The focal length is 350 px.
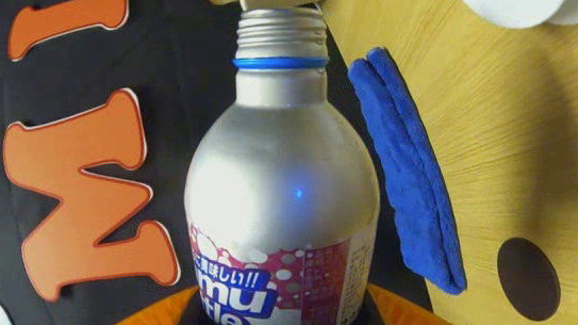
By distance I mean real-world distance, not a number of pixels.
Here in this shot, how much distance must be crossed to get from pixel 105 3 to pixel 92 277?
526 millimetres

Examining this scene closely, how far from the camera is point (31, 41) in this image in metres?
0.458

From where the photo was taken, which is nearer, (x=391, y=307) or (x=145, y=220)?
(x=391, y=307)

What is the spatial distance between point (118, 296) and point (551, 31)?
617 millimetres

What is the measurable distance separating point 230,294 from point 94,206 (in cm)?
49.0

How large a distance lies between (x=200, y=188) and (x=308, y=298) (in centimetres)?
4.8

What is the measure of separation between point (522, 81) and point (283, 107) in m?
0.171

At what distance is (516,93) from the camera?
18.0 centimetres

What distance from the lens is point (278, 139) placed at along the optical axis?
87 millimetres

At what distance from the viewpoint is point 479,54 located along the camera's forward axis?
20.2 cm

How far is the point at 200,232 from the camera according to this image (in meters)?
0.095

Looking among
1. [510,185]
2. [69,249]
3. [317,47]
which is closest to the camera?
[317,47]

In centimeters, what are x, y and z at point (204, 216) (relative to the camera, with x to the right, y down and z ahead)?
(-2.3, 1.7, 9.2)

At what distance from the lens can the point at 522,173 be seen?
200mm

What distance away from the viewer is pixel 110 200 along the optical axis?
48.6cm

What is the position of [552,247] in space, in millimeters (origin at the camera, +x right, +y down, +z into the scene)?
(185, 70, 178)

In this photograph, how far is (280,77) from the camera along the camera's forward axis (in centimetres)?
8.6

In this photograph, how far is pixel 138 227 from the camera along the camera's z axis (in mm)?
493

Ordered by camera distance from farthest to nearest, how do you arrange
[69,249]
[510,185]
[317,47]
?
[69,249] > [510,185] > [317,47]

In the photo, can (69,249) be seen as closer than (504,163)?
No

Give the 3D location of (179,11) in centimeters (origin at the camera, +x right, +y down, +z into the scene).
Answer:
(-17.9, -28.1, 48.8)

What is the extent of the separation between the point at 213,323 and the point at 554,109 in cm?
20.9

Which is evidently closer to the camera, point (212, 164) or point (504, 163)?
point (212, 164)
